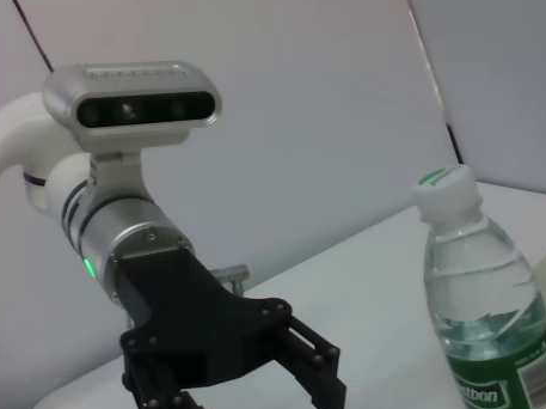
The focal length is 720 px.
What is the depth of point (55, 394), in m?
0.826
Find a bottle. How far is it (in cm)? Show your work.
Pixel: (486, 311)
Edge pixels: (440, 340), (543, 301)
Span in the image = sqrt((543 - 440)^2 + (340 - 301)^2) = 110 px
True span ≈ 5.7 cm
Depth = focal length * true span / span in the image = 720 * 5.7 / 110 = 37.3 cm
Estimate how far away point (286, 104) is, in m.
0.841
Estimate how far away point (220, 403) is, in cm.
64.3
